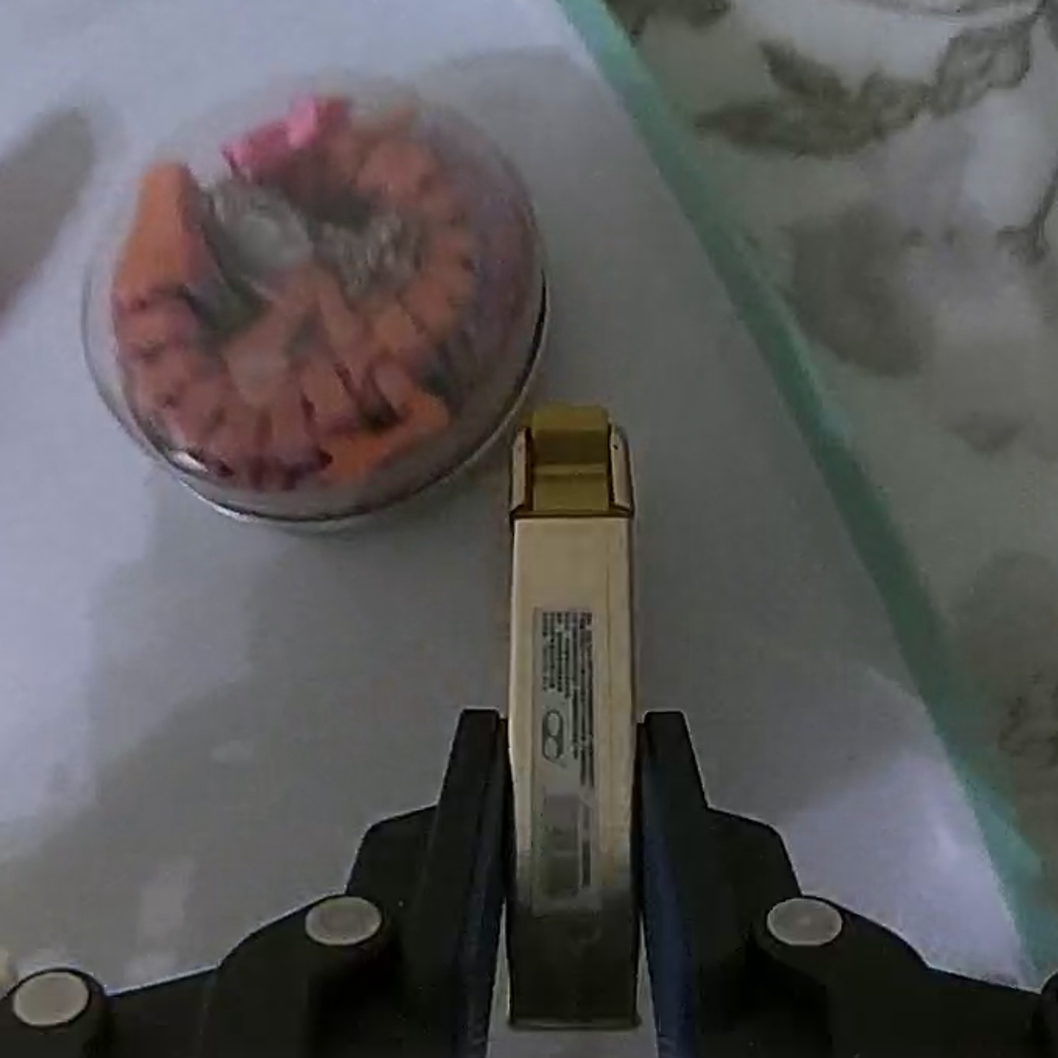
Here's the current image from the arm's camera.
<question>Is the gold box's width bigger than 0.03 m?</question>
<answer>no</answer>
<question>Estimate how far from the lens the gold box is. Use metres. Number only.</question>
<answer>0.113</answer>
